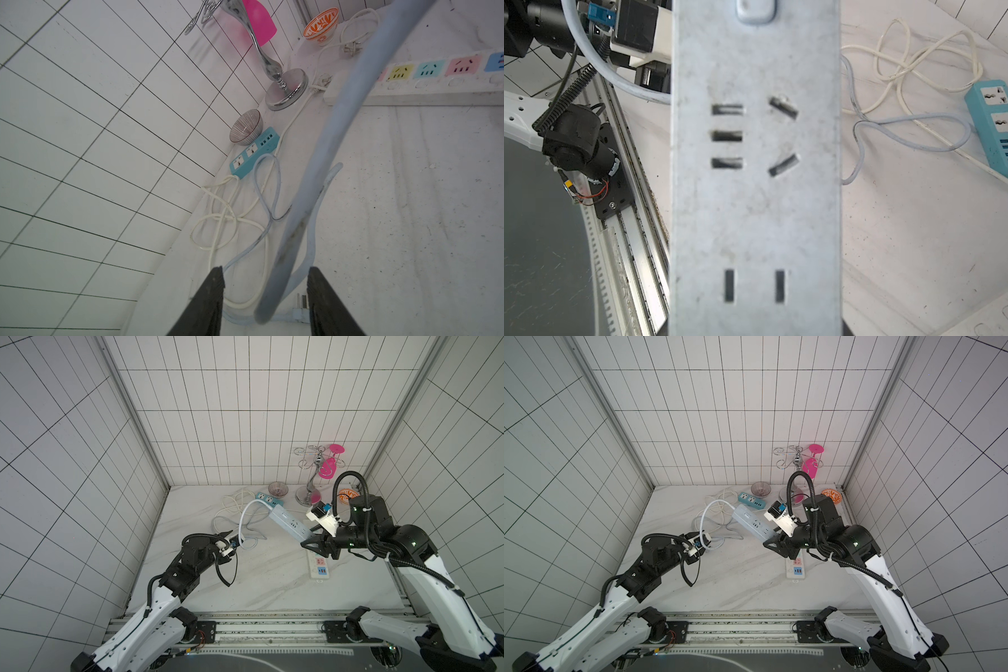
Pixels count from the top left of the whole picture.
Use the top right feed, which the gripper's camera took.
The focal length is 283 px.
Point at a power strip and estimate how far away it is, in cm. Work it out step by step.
Location: (755, 186)
Edge pixels: (671, 167), (840, 167)
Span in the image = 840 − 671 = 169 px
Actual span ≈ 4.3 cm
Depth = focal length × actual span / span in the image = 283 × 4.3 / 169 = 7.2 cm
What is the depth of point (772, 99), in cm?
7.2
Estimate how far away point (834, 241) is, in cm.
7.3
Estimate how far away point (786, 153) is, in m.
0.072
